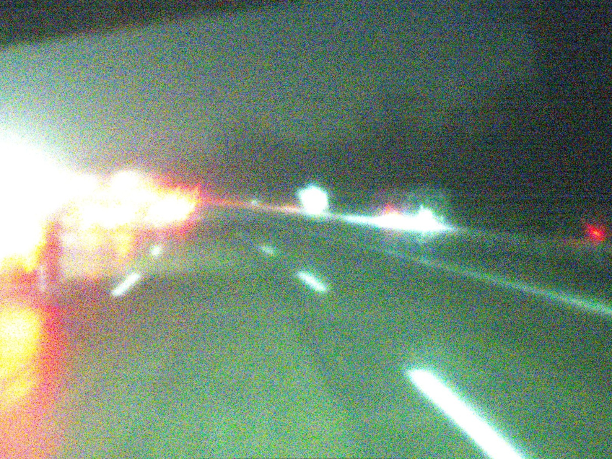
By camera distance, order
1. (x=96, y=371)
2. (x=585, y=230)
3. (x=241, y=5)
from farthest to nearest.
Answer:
1. (x=585, y=230)
2. (x=241, y=5)
3. (x=96, y=371)

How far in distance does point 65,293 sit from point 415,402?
9.93m

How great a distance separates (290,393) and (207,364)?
5.92 ft

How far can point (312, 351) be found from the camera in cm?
1337

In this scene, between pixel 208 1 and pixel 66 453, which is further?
pixel 208 1

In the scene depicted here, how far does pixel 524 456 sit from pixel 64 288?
39.5 feet

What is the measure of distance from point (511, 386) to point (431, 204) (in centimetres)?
4891

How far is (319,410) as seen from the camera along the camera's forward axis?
387 inches

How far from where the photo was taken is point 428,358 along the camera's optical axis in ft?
42.1

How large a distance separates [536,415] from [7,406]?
12.7 ft

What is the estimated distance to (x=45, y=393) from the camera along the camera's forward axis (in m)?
10.4

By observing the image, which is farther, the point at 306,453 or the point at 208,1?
the point at 208,1

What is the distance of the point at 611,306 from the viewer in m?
19.4

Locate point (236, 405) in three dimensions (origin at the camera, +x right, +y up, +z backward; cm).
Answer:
(-52, -130, -975)

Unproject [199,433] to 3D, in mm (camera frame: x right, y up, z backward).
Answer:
(-705, -1335, -8650)

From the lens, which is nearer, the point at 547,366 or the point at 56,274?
the point at 547,366

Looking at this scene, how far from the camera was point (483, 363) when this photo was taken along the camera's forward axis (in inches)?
483

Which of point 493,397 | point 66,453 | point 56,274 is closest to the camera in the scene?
point 66,453

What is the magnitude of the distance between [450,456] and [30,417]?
311 centimetres

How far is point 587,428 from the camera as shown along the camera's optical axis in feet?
29.6

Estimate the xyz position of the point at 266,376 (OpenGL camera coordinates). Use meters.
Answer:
(-0.35, -1.28, -11.47)

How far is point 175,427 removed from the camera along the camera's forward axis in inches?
346

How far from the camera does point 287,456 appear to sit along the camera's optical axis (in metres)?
7.71
